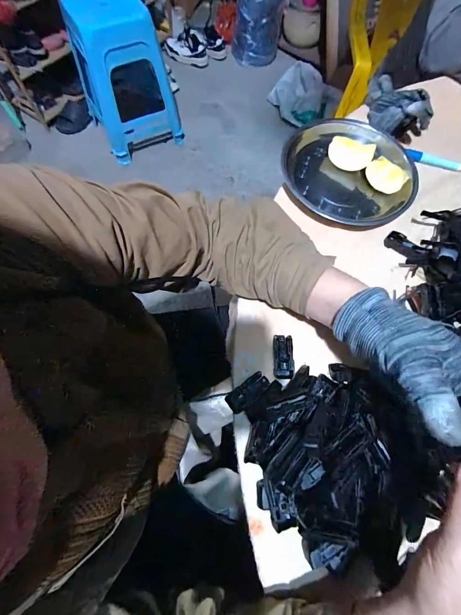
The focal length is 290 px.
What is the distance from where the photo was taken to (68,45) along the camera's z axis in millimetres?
1362

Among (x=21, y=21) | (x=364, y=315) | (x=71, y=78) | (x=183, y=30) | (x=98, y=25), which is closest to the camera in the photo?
(x=364, y=315)

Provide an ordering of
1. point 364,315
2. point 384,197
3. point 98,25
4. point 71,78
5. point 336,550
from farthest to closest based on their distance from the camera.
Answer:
point 71,78 > point 98,25 > point 384,197 > point 336,550 > point 364,315

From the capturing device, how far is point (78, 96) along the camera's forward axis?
5.078ft

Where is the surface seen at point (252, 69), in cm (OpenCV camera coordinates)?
(15.3, -158.8, 183.4)

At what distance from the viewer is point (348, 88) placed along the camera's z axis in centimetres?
102.6

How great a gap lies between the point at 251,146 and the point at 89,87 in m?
0.856

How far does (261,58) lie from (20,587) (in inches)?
99.74

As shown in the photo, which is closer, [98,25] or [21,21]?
[98,25]

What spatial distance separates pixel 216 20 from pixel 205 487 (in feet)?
8.756

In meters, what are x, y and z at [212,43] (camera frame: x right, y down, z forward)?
(-0.110, -1.771, 1.851)

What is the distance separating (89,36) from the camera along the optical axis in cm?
110.7

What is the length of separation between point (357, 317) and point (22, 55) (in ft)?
6.277

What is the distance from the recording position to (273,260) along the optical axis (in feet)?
0.903

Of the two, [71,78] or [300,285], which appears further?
[71,78]

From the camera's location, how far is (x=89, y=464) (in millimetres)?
282

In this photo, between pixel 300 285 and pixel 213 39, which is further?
pixel 213 39

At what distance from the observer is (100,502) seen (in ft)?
0.840

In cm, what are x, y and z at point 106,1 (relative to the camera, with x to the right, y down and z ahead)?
(-47.2, -118.3, 107.5)

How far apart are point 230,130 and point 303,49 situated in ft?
3.338

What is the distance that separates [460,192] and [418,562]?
463 mm

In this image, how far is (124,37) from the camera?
1.075m

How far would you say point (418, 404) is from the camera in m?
0.173
